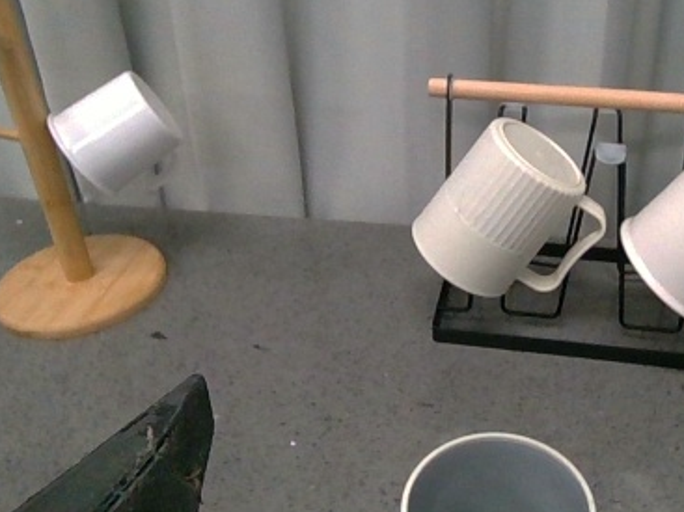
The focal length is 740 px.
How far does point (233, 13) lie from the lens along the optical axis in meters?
0.604

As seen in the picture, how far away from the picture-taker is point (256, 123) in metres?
0.667

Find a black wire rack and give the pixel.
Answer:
[591,313]

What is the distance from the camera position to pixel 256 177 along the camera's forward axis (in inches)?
27.70

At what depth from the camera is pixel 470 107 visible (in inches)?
20.64

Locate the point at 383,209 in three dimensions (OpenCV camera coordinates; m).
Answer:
(0.040, -0.044, 0.697)

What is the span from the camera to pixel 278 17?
2.009 ft

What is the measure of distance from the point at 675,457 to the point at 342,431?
0.208m

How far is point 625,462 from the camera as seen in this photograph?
1.430ft

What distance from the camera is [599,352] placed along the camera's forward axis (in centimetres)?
51.2

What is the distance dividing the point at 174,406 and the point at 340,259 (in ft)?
1.830

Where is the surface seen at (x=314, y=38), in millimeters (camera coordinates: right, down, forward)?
(-23, -183, 625)

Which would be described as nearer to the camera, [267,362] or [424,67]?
[267,362]

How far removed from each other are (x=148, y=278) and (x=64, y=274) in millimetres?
70

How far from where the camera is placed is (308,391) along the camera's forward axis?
51.5 centimetres

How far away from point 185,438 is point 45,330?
52.9cm

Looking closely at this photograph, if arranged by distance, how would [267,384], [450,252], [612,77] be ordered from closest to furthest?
1. [450,252]
2. [267,384]
3. [612,77]

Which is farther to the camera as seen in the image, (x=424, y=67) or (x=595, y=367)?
(x=424, y=67)
